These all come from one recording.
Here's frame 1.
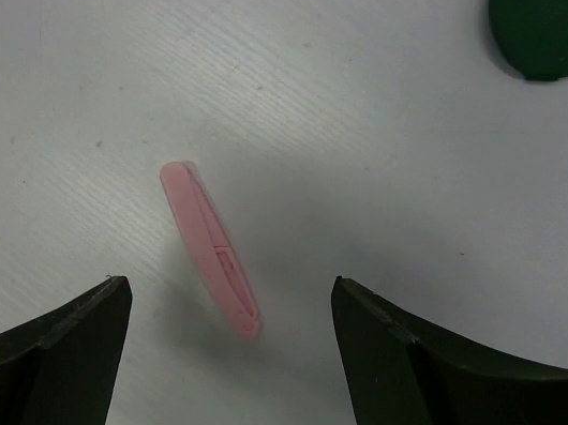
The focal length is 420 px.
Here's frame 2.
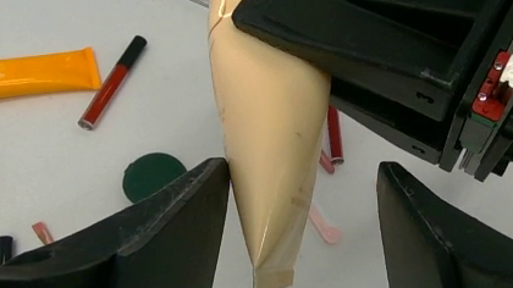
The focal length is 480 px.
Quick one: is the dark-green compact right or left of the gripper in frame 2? left
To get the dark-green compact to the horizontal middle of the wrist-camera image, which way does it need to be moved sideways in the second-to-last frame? left
